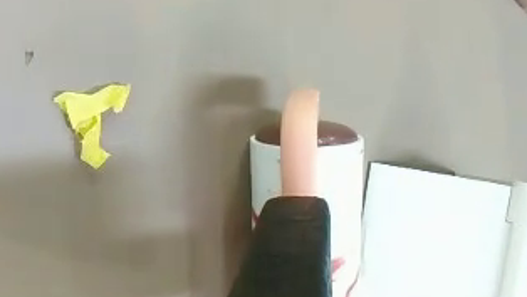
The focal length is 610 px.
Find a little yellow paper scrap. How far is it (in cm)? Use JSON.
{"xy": [91, 119], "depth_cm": 19.3}
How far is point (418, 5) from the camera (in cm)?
35.3
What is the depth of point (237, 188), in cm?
25.2
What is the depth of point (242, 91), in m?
0.24
